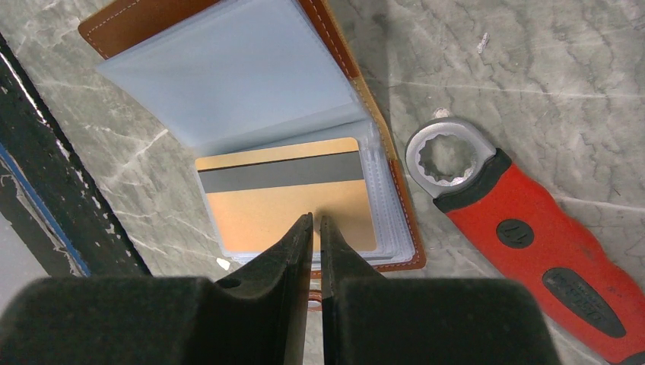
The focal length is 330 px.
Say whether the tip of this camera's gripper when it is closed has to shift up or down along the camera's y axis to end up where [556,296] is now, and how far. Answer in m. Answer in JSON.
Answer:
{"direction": "down", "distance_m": 0.029}

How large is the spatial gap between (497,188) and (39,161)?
0.290 meters

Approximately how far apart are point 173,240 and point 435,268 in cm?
16.7

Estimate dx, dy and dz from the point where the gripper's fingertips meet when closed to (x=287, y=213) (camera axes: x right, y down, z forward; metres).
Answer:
(-0.014, -0.003, 0.008)

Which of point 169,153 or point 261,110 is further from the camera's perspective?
point 169,153

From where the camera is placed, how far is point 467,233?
0.450 ft

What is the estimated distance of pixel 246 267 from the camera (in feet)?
0.281

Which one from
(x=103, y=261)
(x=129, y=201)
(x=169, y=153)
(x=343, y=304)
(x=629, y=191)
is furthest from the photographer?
(x=103, y=261)

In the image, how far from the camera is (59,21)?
6.89 inches

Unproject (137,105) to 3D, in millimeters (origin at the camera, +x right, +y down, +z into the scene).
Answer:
(-106, -42, 182)

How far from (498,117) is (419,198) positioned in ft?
0.155

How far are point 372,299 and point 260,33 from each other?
0.099m

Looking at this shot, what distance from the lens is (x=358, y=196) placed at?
143mm

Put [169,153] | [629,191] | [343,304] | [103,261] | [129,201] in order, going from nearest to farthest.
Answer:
1. [343,304]
2. [629,191]
3. [169,153]
4. [129,201]
5. [103,261]

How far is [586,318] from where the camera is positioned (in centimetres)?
13.2

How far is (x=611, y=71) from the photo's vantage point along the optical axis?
0.360 feet

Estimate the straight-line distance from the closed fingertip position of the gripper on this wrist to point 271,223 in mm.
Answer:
27

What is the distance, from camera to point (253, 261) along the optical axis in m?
0.090

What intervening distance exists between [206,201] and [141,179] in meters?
0.064

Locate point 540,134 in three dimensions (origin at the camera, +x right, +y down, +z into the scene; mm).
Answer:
(80, -17, 124)

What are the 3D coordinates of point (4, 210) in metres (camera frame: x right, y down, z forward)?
(-0.263, 0.024, 0.265)

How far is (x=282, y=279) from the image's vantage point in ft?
0.250

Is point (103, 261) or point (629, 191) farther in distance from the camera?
point (103, 261)

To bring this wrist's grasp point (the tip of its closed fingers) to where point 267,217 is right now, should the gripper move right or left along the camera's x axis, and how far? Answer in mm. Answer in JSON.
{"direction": "left", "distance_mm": 24}

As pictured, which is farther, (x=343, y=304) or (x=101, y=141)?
(x=101, y=141)

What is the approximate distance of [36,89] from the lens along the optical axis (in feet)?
0.664
